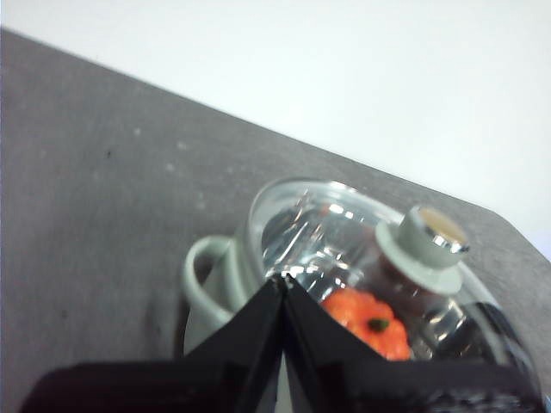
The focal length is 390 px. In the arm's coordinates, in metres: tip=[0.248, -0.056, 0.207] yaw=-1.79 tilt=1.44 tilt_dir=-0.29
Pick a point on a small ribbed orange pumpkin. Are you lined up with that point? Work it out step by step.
Small ribbed orange pumpkin: pixel (373, 319)
Spot straight below the gripper: below the image
Error right in the image ~ 0.120 m
Error up in the image ~ 0.115 m
Image right, in the arm's axes = (cos(yaw), sin(yaw)) = (cos(-1.79), sin(-1.79)) = (-0.217, -0.976)
Image up, in the arm's axes = (-sin(yaw), cos(yaw)) = (0.976, -0.217)
Move = error right * image right + error up * image up = 0.120 * (-0.217, -0.976) + 0.115 * (0.976, -0.217) = (0.086, -0.142) m
Target = tip + move = (0.248, -0.056) + (0.086, -0.142) = (0.334, -0.198) m
Length of the move = sqrt(0.086**2 + (-0.142)**2) = 0.166 m
Lined up (within 0.02 m)? 0.166 >= 0.02, so no
